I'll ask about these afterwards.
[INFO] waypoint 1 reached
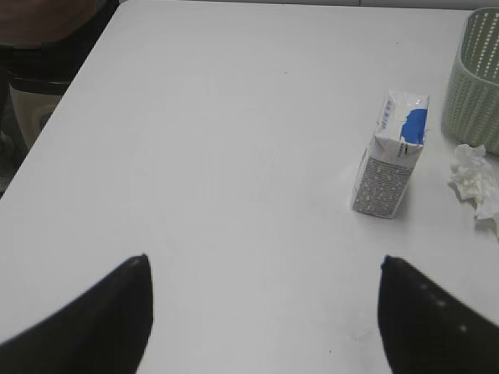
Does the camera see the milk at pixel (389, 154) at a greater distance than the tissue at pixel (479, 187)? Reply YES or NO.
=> NO.
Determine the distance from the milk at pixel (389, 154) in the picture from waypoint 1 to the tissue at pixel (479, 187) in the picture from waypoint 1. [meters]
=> From the milk at pixel (389, 154) in the picture from waypoint 1 to the tissue at pixel (479, 187) in the picture from waypoint 1 it is 0.128 m.
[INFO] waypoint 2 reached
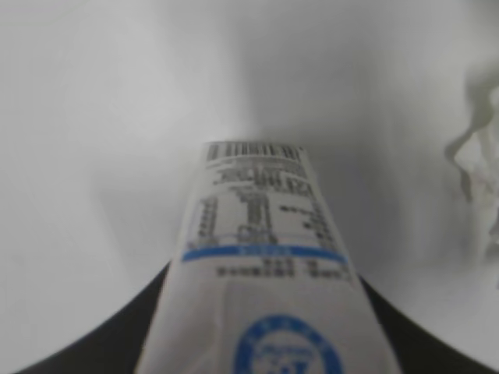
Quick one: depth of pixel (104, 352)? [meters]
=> The photo places pixel (104, 352) at a depth of 0.067 m.
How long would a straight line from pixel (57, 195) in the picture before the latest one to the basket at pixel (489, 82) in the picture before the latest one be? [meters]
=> Pixel (57, 195) in the picture before the latest one and the basket at pixel (489, 82) in the picture before the latest one are 0.439 m apart.
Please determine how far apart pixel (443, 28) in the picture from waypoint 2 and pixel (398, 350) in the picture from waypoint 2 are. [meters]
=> Taking depth into account, pixel (443, 28) in the picture from waypoint 2 and pixel (398, 350) in the picture from waypoint 2 are 0.104 m apart.
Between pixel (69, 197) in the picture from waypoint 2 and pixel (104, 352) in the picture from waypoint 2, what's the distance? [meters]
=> The estimated distance from pixel (104, 352) in the picture from waypoint 2 to pixel (69, 197) in the picture from waypoint 2 is 0.099 m.
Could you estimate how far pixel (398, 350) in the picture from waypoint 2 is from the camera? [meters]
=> Pixel (398, 350) in the picture from waypoint 2 has a depth from the camera of 0.068 m.
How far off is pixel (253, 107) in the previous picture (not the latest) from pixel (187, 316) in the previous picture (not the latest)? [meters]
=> The distance of pixel (187, 316) in the previous picture (not the latest) from pixel (253, 107) in the previous picture (not the latest) is about 0.267 m.
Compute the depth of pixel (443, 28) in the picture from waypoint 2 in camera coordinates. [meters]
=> Looking through the camera, pixel (443, 28) in the picture from waypoint 2 is about 0.126 m away.
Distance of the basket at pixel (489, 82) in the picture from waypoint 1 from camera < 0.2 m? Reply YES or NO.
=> NO.
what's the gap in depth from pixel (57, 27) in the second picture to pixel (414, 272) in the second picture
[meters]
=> From the viewpoint, pixel (414, 272) in the second picture is farther than pixel (57, 27) in the second picture by approximately 0.038 m.
